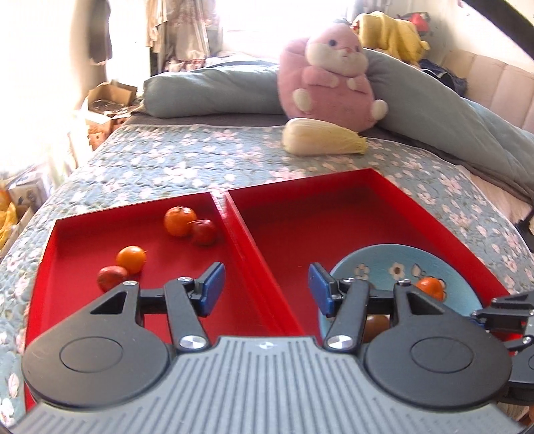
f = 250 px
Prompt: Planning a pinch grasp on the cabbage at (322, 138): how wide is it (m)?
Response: For the cabbage at (322, 138), the width is 0.075 m.

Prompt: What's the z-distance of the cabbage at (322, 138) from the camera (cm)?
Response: From where the picture was taken, the cabbage at (322, 138) is about 51.4 cm away.

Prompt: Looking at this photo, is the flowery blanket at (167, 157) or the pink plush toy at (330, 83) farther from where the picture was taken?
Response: For the flowery blanket at (167, 157) versus the pink plush toy at (330, 83), the deeper object is the pink plush toy.

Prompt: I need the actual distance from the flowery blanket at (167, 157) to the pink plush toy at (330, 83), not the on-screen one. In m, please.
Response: Taking depth into account, the flowery blanket at (167, 157) and the pink plush toy at (330, 83) are 0.463 m apart.

